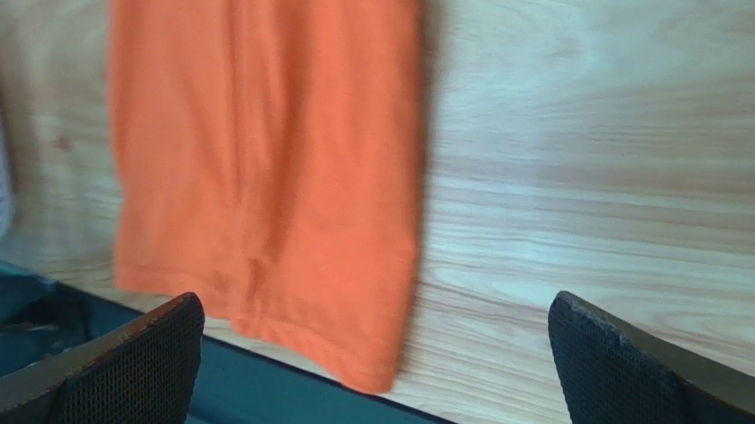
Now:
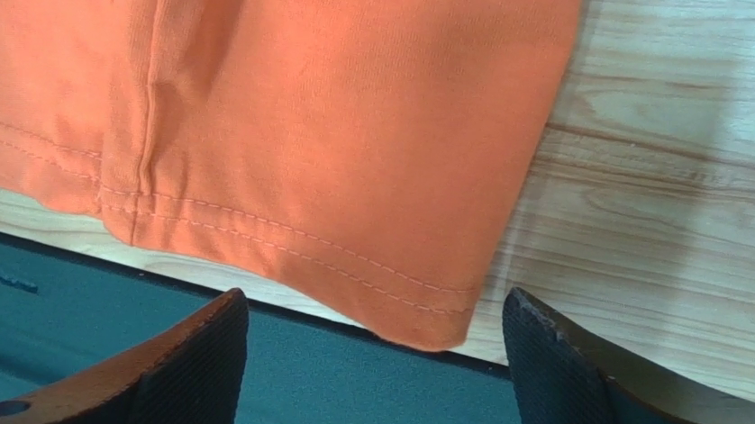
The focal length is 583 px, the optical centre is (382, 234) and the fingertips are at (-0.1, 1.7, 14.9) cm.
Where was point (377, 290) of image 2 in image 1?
[349, 364]
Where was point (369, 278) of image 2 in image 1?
[346, 357]
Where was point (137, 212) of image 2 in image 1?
[245, 319]
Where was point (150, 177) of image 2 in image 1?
[251, 302]
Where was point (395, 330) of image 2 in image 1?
[354, 383]
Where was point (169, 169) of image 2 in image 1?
[260, 298]
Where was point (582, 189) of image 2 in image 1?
[437, 313]
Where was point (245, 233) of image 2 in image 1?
[292, 331]
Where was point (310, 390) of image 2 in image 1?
out of view
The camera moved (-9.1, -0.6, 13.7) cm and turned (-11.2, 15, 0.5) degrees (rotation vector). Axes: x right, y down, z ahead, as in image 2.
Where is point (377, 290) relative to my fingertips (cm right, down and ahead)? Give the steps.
Same point in image 1: (349, 364)
Lens distortion: small
Corrected for the turn = (349, 364) rotated by (11.2, -15, -0.5) degrees = (193, 252)
Parallax in x = 193 - 377 = -184 px
Pixels from centre = 193 - 382 = -189 px
Depth = (focal length * move right - pixels from centre * move ahead) / parallax = (583 * (-9.1) - (-189) * 13.7) / (-184) = (-5305.3 - (-2589.3)) / (-184) = -2716 / (-184) = 14.8 cm
Right of the camera = (x - centre x) * depth / focal length = (377 - 382) * 14.8 / 583 = -0.1 cm
Down from the camera = (y - centre y) * depth / focal length = (290 - 234) * 14.8 / 583 = 1.4 cm
From the fingertips = (right, down, depth) - fingertips = (-0.1, 1.4, 14.8) - (-0.1, 1.7, 14.9) = (0.0, -0.3, -0.1) cm
If I closed now, would that point be between the fingertips? yes
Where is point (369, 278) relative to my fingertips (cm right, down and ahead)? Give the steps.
Same point in image 1: (346, 357)
Lens distortion: small
Corrected for the turn = (346, 357) rotated by (11.2, -15, -0.5) degrees = (189, 245)
Parallax in x = 189 - 369 = -180 px
Pixels from centre = 189 - 382 = -193 px
Depth = (focal length * move right - pixels from centre * move ahead) / parallax = (583 * (-9.1) - (-193) * 13.7) / (-180) = (-5305.3 - (-2644.1)) / (-180) = -2661.2 / (-180) = 14.8 cm
Right of the camera = (x - centre x) * depth / focal length = (369 - 382) * 14.8 / 583 = -0.3 cm
Down from the camera = (y - centre y) * depth / focal length = (278 - 234) * 14.8 / 583 = 1.1 cm
From the fingertips = (right, down, depth) - fingertips = (-0.3, 1.1, 14.8) - (-0.1, 1.7, 14.9) = (-0.2, -0.6, -0.1) cm
If I closed now, would that point be between the fingertips? yes
